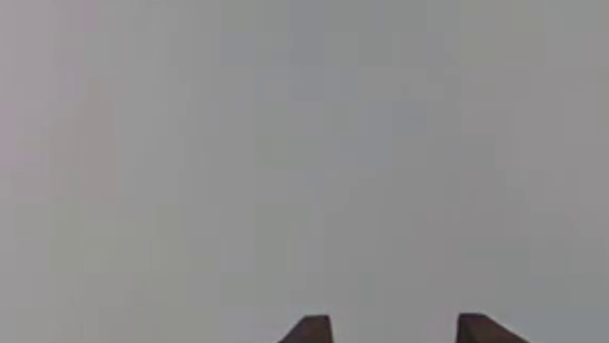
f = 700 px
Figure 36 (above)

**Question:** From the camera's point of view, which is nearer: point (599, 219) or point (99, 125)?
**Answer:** I'd say point (599, 219).

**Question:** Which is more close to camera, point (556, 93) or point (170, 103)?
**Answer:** Point (556, 93) is closer to the camera.

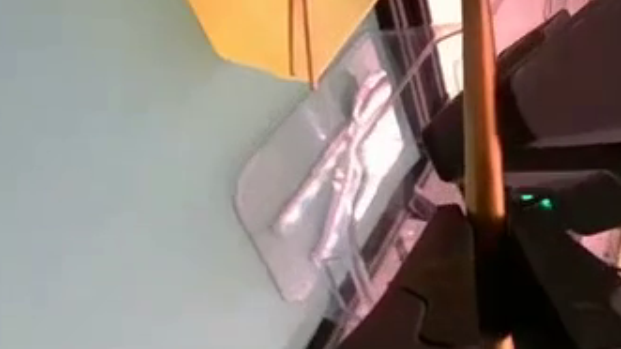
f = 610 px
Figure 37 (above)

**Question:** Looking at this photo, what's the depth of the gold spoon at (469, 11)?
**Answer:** It's 9.7 cm away.

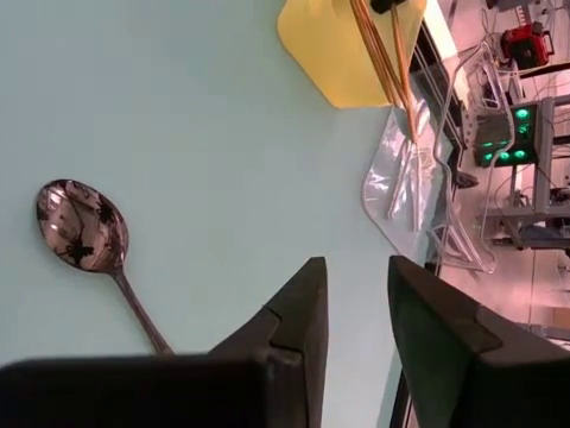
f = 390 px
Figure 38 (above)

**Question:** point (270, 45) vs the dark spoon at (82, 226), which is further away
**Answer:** Point (270, 45) is deeper.

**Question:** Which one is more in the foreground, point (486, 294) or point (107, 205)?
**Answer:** Looks like point (107, 205).

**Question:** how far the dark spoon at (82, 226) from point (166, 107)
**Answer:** Around 9.5 cm.

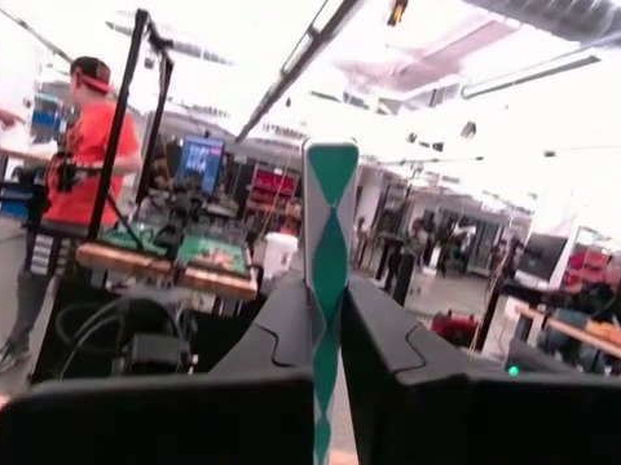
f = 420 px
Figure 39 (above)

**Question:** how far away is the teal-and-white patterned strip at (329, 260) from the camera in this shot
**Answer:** About 9.2 cm from the camera.

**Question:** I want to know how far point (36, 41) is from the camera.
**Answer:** Looks like 478.7 cm.

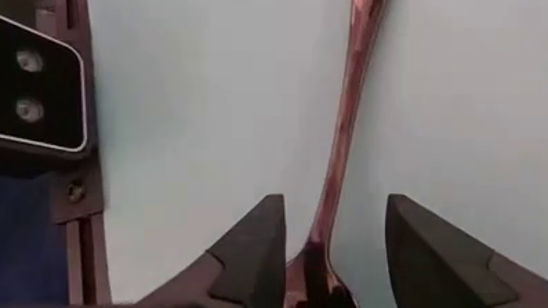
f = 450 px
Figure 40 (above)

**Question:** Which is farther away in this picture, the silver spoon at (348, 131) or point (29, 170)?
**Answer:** The more distant is point (29, 170).

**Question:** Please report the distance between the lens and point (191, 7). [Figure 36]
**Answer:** Around 25.0 cm.

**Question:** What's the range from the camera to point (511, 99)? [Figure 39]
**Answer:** Approximately 498.6 cm.

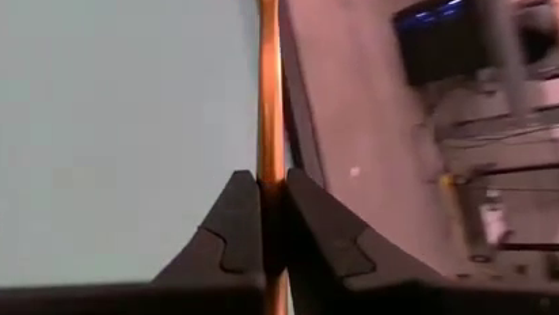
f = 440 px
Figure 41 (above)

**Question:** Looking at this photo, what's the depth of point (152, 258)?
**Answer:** The depth is 30.8 cm.

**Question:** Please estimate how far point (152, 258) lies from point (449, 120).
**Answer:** Close to 285.9 cm.

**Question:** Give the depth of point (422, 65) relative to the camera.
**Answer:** Roughly 274.7 cm.

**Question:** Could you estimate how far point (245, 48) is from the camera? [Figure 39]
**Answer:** 510.2 cm.

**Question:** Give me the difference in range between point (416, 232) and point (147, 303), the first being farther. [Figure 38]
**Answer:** Looks like 26.8 cm.

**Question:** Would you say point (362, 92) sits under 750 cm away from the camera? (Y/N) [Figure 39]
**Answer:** Y

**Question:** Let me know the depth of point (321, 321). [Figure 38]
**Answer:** That's 7.4 cm.

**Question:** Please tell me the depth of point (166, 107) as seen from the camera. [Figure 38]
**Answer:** 26.5 cm.

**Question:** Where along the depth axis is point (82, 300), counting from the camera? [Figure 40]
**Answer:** The depth is 16.8 cm.

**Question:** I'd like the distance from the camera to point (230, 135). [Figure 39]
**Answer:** I'd say 532.0 cm.

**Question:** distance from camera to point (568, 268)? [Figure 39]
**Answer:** Maybe 400.6 cm.

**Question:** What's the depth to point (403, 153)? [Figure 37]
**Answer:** 64.3 cm from the camera.

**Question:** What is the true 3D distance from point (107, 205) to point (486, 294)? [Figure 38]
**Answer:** I'd say 343.1 cm.

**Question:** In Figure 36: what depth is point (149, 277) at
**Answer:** About 23.0 cm.

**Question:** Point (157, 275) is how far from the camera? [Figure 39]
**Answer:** The camera is 181.7 cm from point (157, 275).

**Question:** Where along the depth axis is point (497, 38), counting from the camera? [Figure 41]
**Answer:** About 250.7 cm.

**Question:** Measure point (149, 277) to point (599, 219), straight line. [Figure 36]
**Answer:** My estimate is 14.0 cm.

